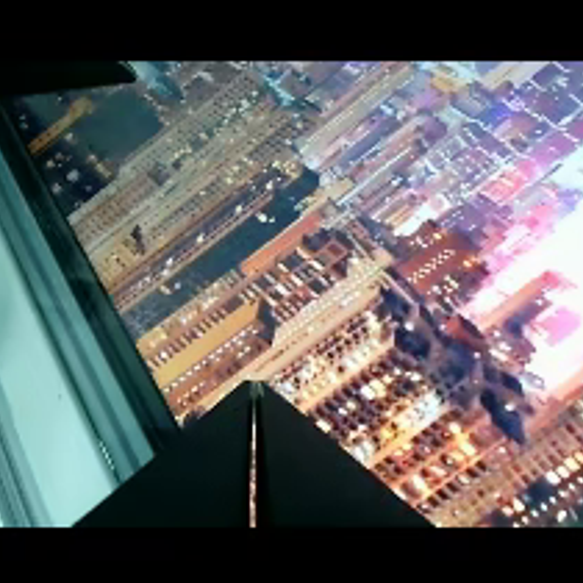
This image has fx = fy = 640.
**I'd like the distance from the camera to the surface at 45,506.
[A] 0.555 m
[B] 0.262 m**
A

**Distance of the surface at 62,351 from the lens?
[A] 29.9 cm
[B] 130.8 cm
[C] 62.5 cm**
C

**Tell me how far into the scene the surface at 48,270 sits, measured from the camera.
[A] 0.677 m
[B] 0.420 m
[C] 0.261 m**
A

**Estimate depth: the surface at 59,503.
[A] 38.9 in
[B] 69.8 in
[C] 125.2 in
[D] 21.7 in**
D

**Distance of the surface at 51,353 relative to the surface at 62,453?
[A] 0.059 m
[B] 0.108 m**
B

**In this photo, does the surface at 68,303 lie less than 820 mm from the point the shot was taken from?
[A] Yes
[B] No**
A

